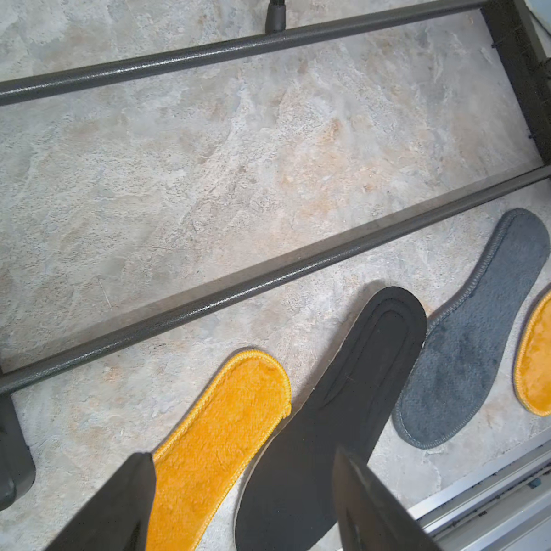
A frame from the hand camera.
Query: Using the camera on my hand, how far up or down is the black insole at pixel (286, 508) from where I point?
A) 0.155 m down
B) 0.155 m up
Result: A) 0.155 m down
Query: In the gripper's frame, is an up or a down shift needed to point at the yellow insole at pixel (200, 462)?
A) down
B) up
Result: A) down
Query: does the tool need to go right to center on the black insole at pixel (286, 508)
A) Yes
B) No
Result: A) Yes
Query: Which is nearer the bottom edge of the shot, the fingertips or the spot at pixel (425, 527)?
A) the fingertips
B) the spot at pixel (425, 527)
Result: B) the spot at pixel (425, 527)
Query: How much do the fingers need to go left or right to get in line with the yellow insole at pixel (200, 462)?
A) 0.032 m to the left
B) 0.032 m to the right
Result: A) 0.032 m to the left
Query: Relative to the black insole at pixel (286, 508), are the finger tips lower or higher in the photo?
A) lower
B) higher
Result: B) higher
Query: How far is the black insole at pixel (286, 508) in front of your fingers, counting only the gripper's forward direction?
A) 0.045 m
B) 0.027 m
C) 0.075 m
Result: C) 0.075 m
